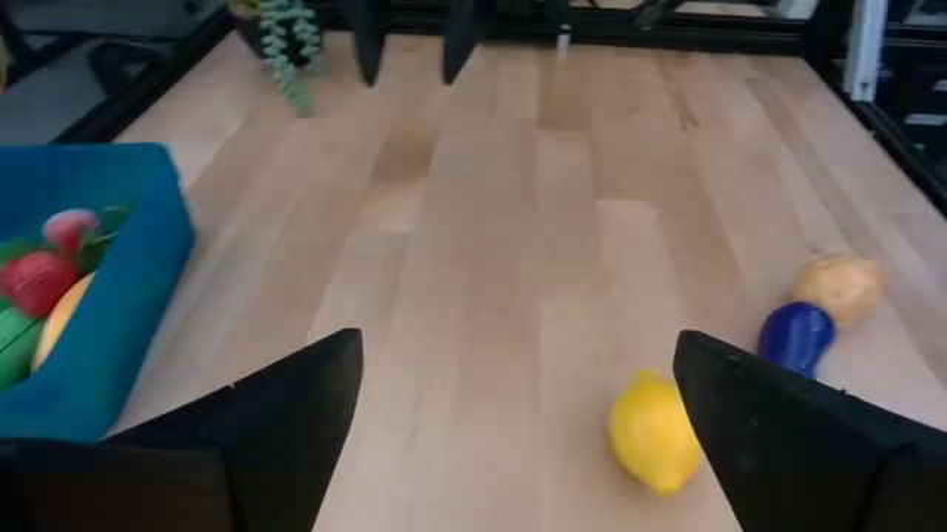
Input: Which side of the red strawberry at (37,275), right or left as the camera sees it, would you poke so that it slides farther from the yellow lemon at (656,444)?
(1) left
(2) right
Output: (2)
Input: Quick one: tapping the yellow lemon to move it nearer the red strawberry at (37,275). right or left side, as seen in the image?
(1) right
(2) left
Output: (1)
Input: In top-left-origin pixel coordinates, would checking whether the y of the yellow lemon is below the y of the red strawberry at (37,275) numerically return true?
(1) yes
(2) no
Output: (2)
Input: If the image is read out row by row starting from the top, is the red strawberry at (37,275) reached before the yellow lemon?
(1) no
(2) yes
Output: (2)
